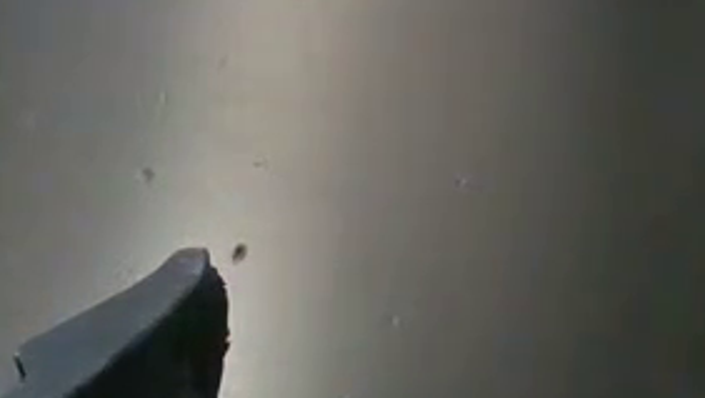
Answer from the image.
1. Tell me the distance from the viewpoint to the point at (621, 351). [cm] Roughly is fine.
26
2. For this image, is the point at (81, 329) less than 5.1cm away from the camera? Write 1 for yes and 0 for no.
0
3. What's the depth to the point at (161, 118)? [cm] Roughly is fine.
29
4. Quick one: depth of the point at (213, 384)? [cm] Roughly is fine.
10
5. Going by depth from the camera, is the point at (156, 301) the nearer one relative to the point at (691, 173)? Write 1 for yes and 0 for no.
1
6. Find the distance between the point at (578, 376) and the camera. [cm] Roughly is fine.
26
